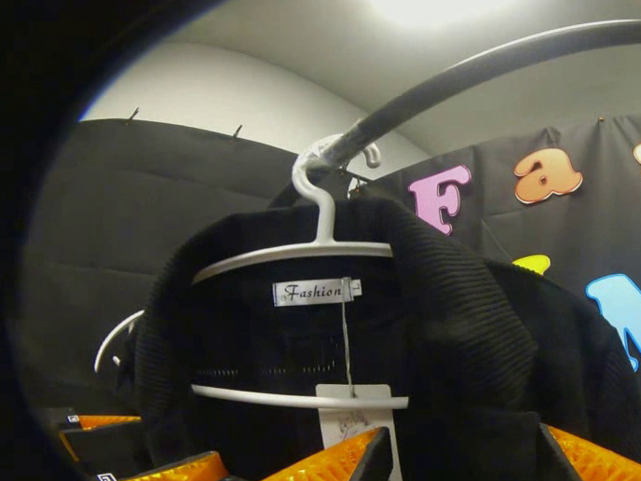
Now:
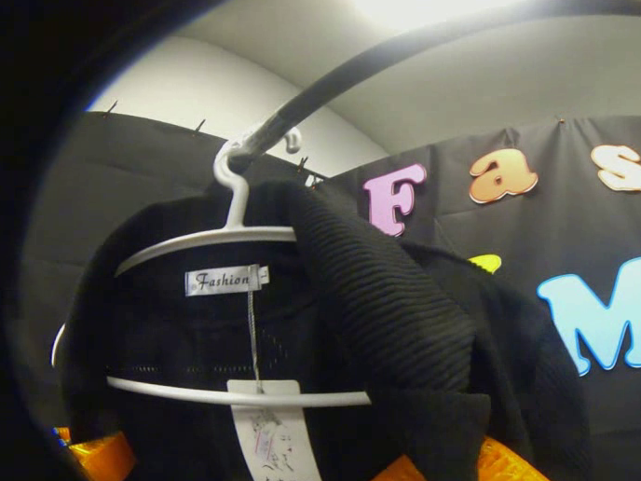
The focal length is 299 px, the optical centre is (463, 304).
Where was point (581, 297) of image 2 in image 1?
[630, 297]
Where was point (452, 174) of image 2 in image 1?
[496, 175]
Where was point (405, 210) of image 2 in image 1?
[452, 211]
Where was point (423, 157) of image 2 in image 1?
[466, 158]
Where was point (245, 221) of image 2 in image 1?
[336, 236]
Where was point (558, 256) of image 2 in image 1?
[606, 256]
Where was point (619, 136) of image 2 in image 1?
out of view
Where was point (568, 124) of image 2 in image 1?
[608, 122]
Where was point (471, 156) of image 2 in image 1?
[515, 156]
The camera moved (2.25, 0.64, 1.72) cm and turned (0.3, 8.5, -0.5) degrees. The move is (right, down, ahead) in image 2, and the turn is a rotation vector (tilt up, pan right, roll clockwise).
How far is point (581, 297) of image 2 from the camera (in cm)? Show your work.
Same point in image 1: (630, 297)
Lens distortion: too large to triangulate
Depth ≈ 71.3 cm
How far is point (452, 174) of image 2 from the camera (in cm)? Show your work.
Same point in image 1: (496, 175)
Lens distortion: too large to triangulate
Depth ≈ 97.5 cm
